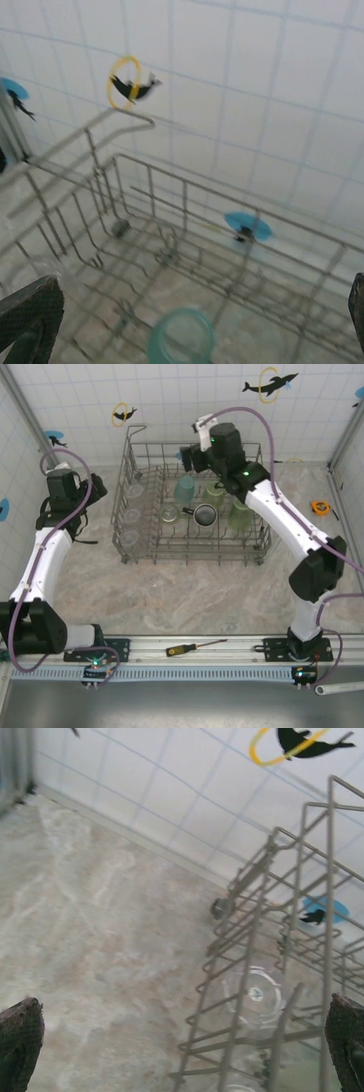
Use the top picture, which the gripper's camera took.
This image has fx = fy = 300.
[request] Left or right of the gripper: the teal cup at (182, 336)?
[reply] left
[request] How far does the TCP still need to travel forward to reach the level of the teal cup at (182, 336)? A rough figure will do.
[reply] 0.12 metres
